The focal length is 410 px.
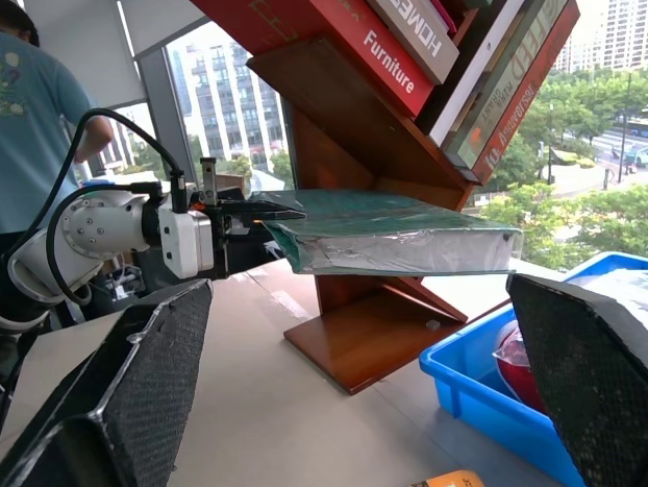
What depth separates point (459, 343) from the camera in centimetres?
41.2

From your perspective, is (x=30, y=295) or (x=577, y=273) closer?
(x=30, y=295)

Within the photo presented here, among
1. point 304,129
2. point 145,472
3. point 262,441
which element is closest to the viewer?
point 145,472

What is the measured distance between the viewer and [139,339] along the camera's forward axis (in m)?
0.065

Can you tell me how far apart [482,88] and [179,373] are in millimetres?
437

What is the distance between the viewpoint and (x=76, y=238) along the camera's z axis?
342mm

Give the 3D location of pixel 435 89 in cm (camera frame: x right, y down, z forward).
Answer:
(11.7, -16.2, 43.0)

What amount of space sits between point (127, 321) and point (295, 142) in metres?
0.467

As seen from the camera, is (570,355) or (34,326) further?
(34,326)

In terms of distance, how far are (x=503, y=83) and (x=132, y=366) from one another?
460 millimetres

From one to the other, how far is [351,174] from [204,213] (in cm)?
28.6

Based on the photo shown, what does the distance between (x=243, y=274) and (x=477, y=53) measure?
575 millimetres

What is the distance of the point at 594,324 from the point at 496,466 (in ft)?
1.077

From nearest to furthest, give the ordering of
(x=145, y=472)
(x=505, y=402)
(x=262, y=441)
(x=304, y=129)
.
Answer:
(x=145, y=472) < (x=505, y=402) < (x=262, y=441) < (x=304, y=129)

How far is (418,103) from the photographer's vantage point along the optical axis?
0.392m

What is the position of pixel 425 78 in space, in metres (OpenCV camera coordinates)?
(0.097, -0.157, 0.390)

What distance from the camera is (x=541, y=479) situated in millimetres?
317

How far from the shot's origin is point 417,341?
0.502 meters

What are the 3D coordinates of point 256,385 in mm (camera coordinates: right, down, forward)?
(-80, 169, 487)

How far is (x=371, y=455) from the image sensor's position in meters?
0.369

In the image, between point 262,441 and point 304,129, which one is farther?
point 304,129

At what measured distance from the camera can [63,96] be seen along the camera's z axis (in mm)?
1035

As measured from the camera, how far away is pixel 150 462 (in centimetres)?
6.6
